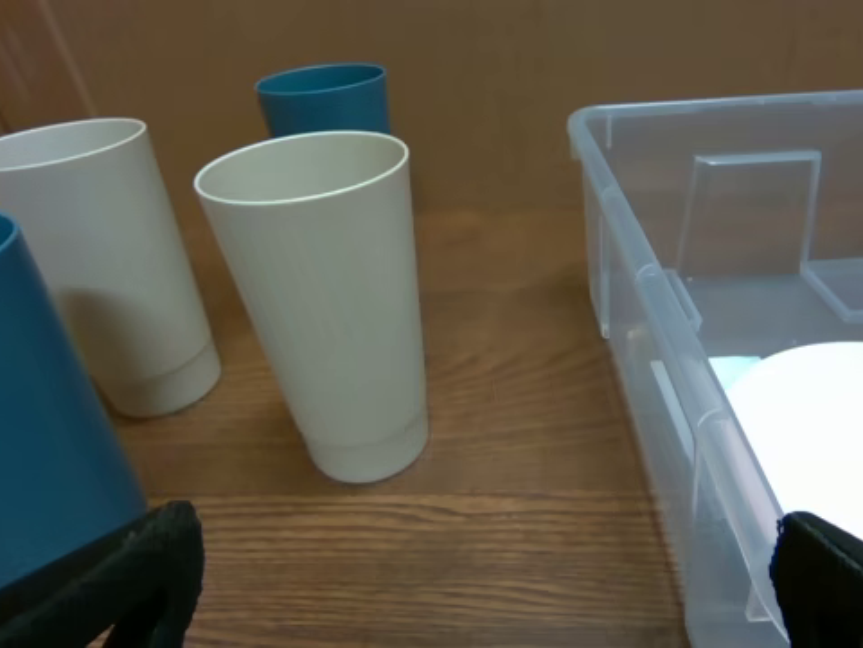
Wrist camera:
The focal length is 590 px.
1. Please say distance from gripper finger tip until the container seen at <781, 206>.
Approx. 41.6 cm.
2. Identify whether the blue cup seen at <26, 477> is left or right of the gripper in the image.
Left.
3. how far in front of the tool tip is the blue cup seen at <26, 477>, along the approach
Approx. 9.9 cm.
